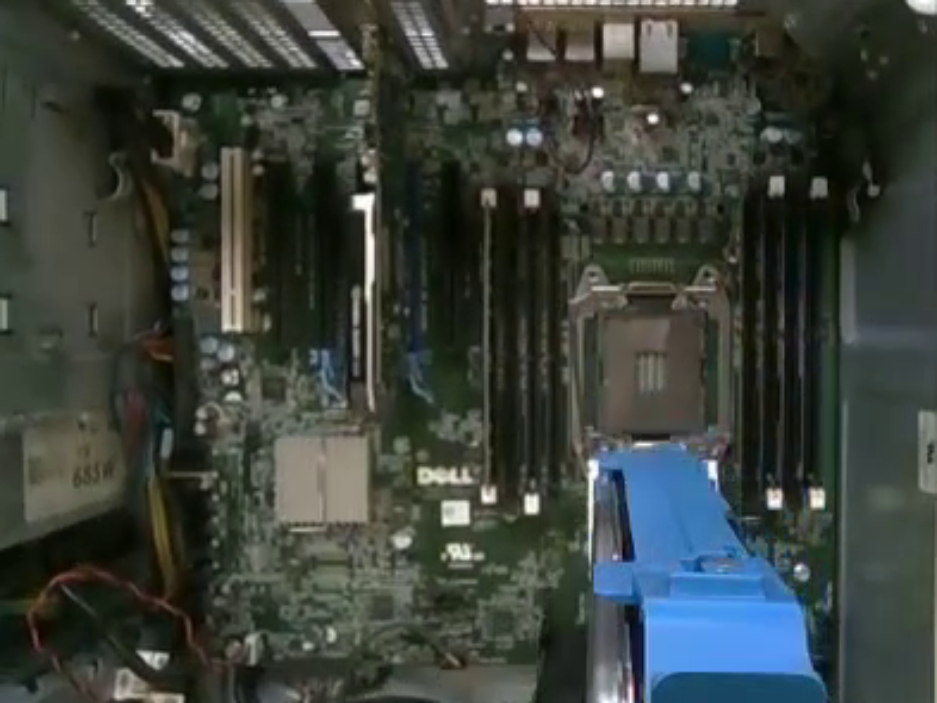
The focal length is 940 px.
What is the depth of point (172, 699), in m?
0.417
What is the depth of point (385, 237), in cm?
38.7
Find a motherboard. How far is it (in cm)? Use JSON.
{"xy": [458, 284], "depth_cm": 44.9}
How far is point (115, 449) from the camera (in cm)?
41.4
